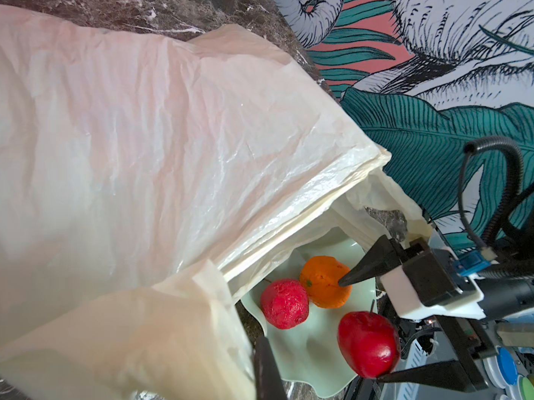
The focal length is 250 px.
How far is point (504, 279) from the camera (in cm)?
20.0
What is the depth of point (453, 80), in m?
0.543
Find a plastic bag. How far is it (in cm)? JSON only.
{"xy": [133, 163], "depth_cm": 15.4}
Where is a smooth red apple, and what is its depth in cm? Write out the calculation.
Location: (368, 344)
Opposite edges: (340, 349), (398, 338)
Span in pixels = √((398 − 340)² + (349 − 338)²) = 59 px
Actual span ≈ 5.3 cm
Depth = focal length × actual span ÷ span in pixels = 250 × 5.3 ÷ 59 = 22.5 cm
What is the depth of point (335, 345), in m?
0.335
